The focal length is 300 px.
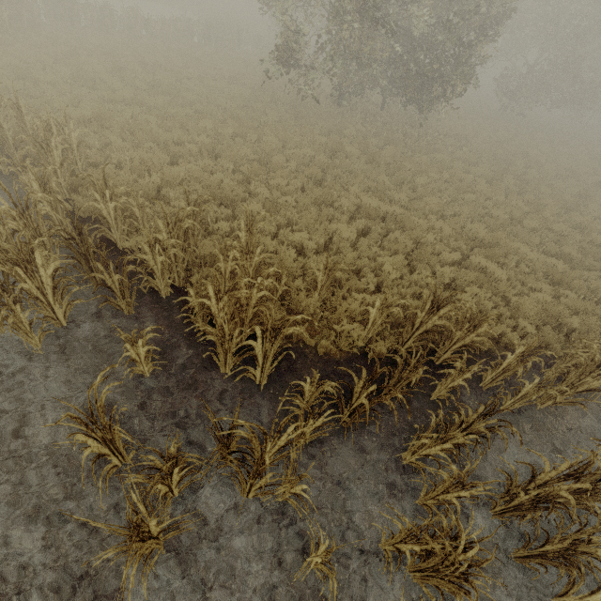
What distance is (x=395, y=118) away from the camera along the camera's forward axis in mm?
19484

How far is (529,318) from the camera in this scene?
767 cm

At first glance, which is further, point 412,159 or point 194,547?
point 412,159

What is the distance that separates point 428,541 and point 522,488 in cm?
227

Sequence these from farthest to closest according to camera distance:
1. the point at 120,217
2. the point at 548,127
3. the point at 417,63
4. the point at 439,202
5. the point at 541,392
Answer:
the point at 548,127 → the point at 417,63 → the point at 439,202 → the point at 120,217 → the point at 541,392

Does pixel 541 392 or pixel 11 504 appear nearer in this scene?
pixel 11 504

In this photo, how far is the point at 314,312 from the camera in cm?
655

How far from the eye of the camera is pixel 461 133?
21109 mm

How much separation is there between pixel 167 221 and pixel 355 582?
19.8 ft

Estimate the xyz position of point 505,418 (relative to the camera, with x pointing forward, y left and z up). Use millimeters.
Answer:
(5836, -3985, -2289)

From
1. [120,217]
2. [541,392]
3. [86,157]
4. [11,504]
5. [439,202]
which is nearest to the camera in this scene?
[11,504]

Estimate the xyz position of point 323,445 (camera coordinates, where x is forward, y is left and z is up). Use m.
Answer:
(4.81, -0.37, -2.32)

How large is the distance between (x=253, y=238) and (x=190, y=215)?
158 centimetres

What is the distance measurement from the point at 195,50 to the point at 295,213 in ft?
78.8

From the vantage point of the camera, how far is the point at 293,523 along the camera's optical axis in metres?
4.04

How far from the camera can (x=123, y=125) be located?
10.5 metres

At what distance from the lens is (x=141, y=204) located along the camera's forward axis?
672 centimetres

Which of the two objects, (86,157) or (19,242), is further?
(86,157)

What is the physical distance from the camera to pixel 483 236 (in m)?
10.2

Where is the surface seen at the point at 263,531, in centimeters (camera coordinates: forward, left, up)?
(392, 48, -302)
